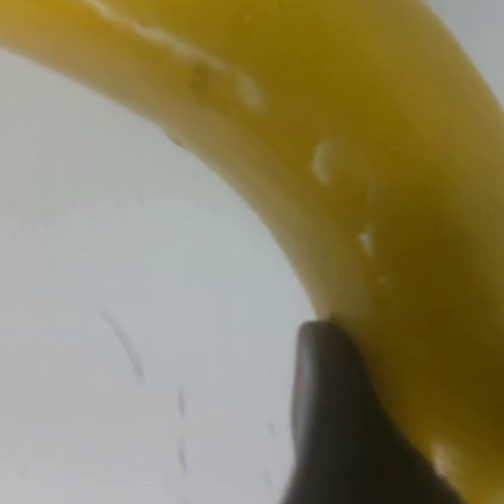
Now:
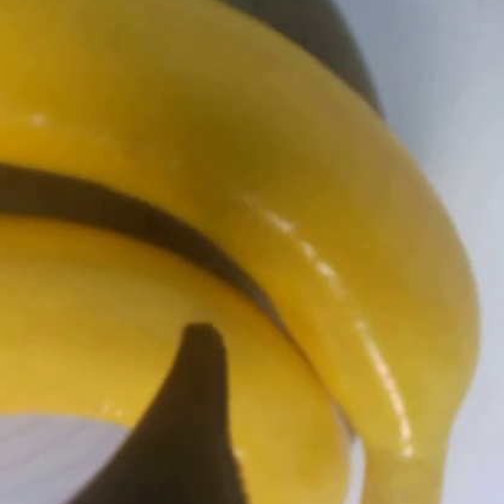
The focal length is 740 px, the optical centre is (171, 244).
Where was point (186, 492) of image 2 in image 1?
on the gripper
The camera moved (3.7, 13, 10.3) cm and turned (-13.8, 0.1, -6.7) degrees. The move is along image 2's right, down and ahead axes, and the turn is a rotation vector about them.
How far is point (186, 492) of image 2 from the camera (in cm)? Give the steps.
Same point in image 1: it moves with the camera, so can't triangulate
Depth ≈ 7.2 cm
